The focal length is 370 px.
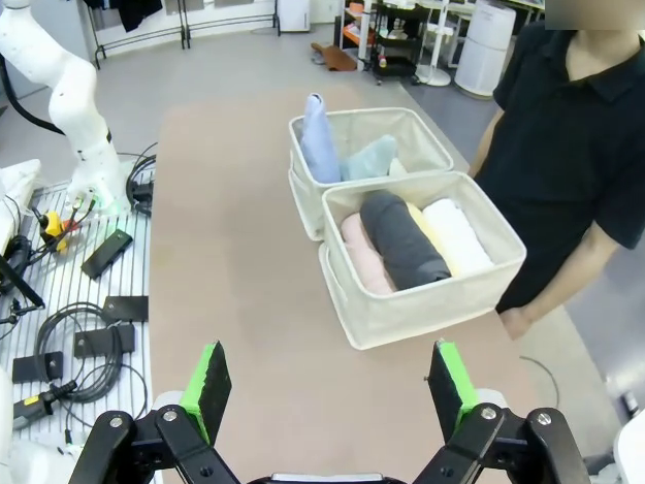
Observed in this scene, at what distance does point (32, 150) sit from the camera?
236.5cm

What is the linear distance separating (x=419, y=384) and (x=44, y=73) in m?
0.956

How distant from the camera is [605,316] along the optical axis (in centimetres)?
162.5

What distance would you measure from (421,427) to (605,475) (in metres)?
0.880

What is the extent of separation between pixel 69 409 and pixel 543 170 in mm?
1018

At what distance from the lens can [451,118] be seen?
268.6 centimetres

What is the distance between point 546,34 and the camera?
1.673ft

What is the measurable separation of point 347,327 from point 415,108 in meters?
2.481

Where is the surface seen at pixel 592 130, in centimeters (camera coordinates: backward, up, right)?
(-47.2, 18.1, 43.2)

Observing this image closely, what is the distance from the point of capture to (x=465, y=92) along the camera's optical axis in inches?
118.58

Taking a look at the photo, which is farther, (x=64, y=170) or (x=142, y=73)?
(x=142, y=73)

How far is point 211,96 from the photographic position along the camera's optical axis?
273.0cm

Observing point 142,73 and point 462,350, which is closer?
point 462,350

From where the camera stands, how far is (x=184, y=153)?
0.876 m

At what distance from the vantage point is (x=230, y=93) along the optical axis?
275.5 cm

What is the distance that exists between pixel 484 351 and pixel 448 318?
8.9 centimetres

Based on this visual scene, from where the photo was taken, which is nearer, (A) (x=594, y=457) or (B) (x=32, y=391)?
(B) (x=32, y=391)

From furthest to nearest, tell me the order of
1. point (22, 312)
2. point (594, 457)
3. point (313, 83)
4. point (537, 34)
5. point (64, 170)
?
point (313, 83) → point (64, 170) → point (594, 457) → point (22, 312) → point (537, 34)

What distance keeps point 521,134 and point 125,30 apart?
4092 millimetres

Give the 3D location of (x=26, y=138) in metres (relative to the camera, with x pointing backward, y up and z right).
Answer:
(-2.483, 0.929, -2.604)

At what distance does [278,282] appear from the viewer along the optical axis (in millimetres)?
646

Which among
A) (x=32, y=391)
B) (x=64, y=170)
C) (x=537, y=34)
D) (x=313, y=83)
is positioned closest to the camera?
(x=537, y=34)

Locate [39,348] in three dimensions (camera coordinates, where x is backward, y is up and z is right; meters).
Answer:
(-0.644, -0.233, -0.630)
